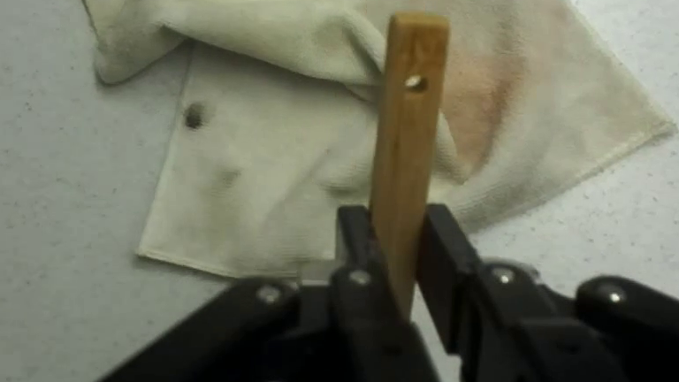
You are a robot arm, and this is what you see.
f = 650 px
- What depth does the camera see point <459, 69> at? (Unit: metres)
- 0.35 m from the camera.
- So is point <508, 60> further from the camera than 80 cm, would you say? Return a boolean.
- false
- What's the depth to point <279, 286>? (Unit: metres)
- It's 0.12 m away.
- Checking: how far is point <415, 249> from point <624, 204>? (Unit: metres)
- Estimated: 0.21 m.
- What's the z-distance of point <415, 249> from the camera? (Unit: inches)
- About 7 in from the camera.
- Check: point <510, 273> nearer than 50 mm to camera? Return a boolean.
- false
